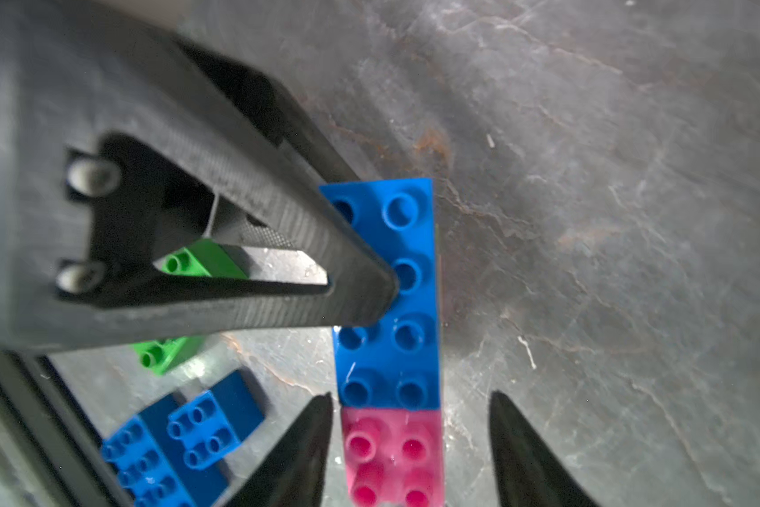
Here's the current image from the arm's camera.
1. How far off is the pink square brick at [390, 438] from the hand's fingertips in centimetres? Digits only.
1.0
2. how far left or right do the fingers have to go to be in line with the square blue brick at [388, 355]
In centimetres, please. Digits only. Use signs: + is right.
-0.7
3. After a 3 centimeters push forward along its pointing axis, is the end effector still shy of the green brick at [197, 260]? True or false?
True
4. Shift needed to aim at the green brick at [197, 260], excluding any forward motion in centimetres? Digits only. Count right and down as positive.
[-10.6, -1.3]
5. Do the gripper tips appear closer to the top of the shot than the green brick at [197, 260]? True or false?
False
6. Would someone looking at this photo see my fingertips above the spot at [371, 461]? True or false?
True
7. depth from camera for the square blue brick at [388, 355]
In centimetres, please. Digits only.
8.5
